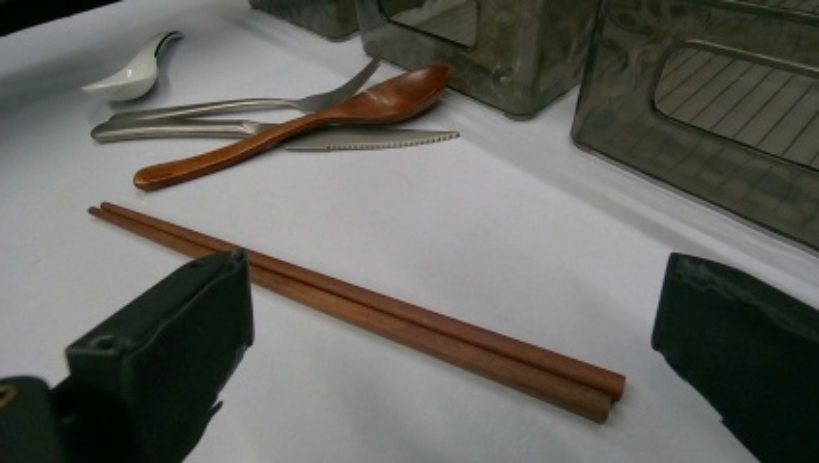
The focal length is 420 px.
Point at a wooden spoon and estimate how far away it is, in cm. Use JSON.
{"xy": [391, 101], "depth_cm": 23.3}
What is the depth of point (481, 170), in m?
0.207
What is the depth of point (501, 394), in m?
0.133
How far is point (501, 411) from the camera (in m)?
0.129
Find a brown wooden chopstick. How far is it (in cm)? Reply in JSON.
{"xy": [572, 396], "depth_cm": 12.5}
